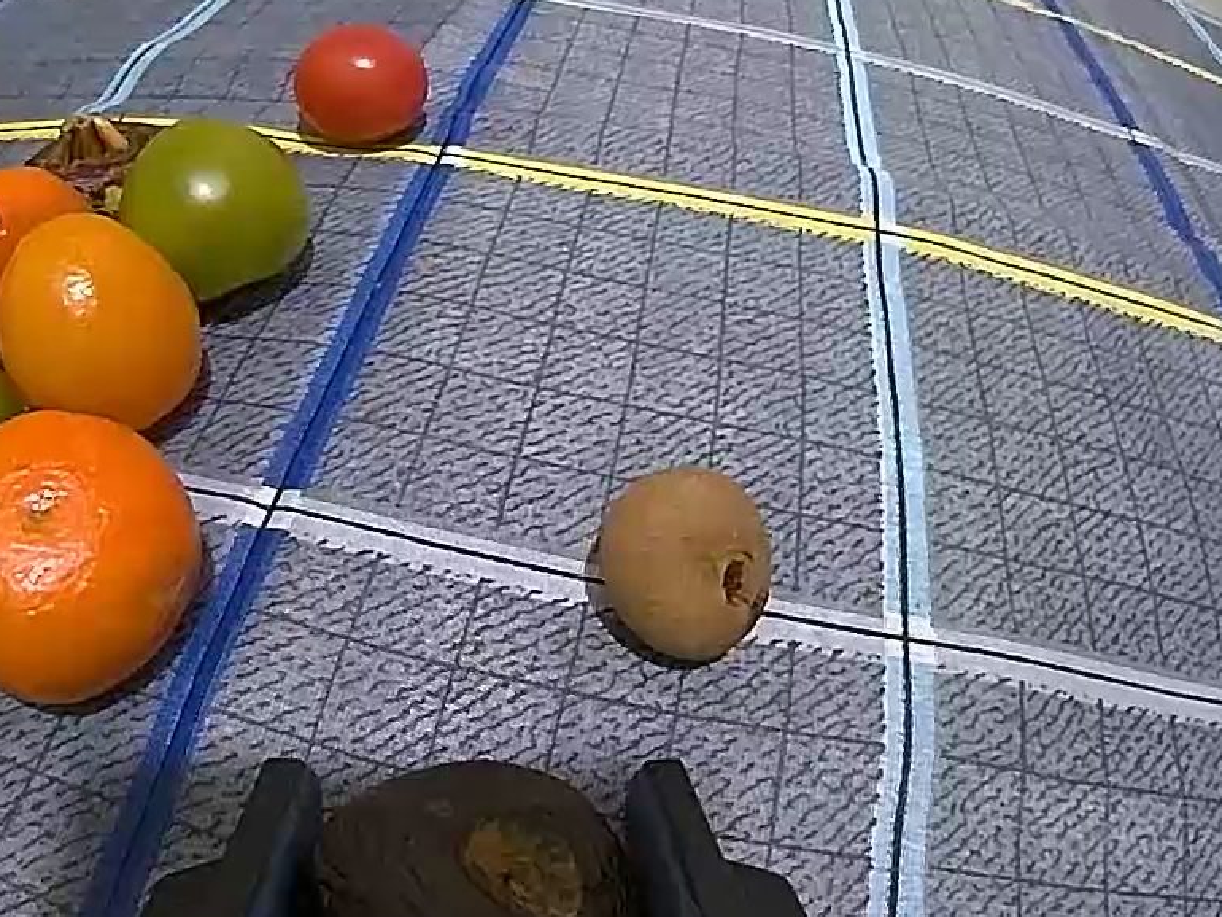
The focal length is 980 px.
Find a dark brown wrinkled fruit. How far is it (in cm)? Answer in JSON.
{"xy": [477, 898], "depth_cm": 9.4}
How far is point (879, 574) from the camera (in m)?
0.15
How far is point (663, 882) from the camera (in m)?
0.09
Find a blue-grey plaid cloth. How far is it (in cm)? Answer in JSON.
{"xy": [1113, 493], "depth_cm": 16.0}
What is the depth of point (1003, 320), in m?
0.19
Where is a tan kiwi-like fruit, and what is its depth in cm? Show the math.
Location: (684, 560)
Endpoints: (660, 471), (703, 665)
Size in the image = √((703 - 660)² + (665 - 471)²) = 199 px
Physical size ≈ 2.7 cm
Depth = focal length × physical size / size in the image = 980 × 2.7 / 199 = 13.3 cm
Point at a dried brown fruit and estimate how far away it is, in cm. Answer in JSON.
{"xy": [96, 151], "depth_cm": 18.6}
